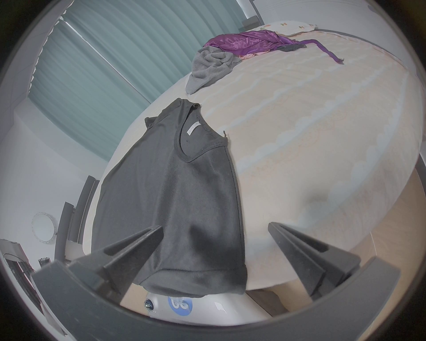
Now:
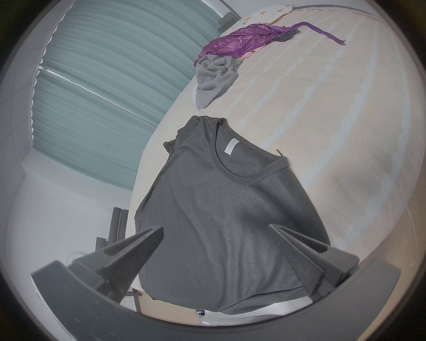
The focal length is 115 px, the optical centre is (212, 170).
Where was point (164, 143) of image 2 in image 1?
[146, 118]
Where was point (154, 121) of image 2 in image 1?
[150, 98]
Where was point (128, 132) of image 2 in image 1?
[120, 102]
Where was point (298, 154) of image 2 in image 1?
[243, 142]
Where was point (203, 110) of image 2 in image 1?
[189, 95]
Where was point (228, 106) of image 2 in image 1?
[208, 95]
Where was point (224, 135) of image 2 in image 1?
[193, 118]
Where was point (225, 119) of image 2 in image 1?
[199, 105]
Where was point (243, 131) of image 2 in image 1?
[208, 117]
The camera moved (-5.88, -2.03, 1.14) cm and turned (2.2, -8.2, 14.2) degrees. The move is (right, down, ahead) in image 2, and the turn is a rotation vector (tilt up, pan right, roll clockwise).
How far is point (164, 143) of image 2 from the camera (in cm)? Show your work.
Match in image 1: (146, 118)
Lens distortion: too large to triangulate
Estimated depth ≈ 42.9 cm
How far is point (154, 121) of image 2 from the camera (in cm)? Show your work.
Match in image 1: (150, 98)
Lens distortion: too large to triangulate
Estimated depth ≈ 145.3 cm
